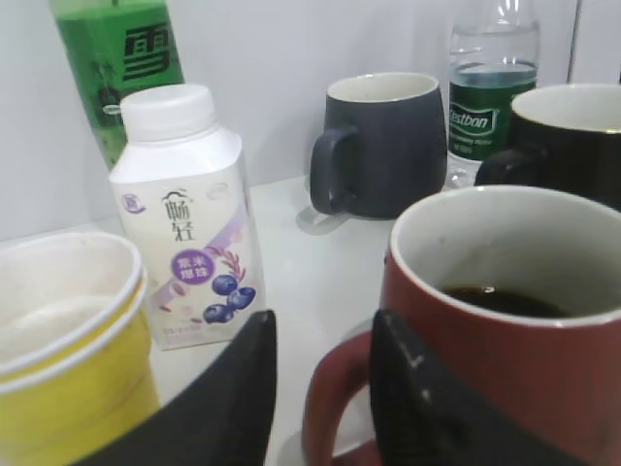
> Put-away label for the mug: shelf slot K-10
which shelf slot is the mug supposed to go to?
The mug goes to shelf slot K-10.
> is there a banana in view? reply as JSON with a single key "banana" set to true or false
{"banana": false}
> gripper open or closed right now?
Open, slight gap
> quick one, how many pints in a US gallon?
8 pints
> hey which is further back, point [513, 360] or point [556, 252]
point [556, 252]
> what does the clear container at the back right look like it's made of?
It looks like clear plastic.
